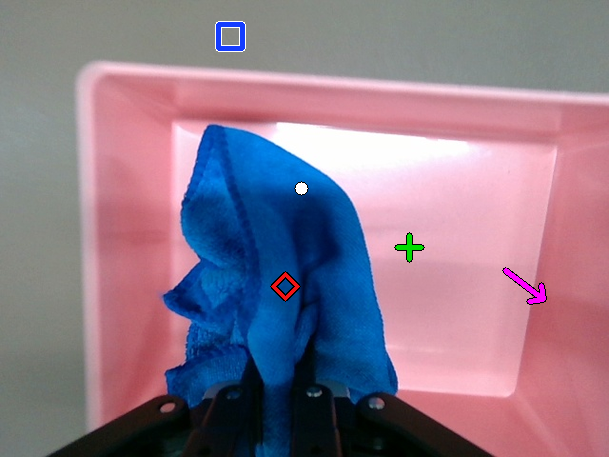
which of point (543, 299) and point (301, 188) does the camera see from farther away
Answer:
Point (543, 299), by depth.
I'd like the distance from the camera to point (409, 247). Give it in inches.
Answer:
Maybe 11.7 inches.
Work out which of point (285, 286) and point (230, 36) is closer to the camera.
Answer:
Point (285, 286).
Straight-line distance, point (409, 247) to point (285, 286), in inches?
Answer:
Approximately 6.9 inches.
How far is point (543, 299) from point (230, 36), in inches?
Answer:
I'd say 12.5 inches.
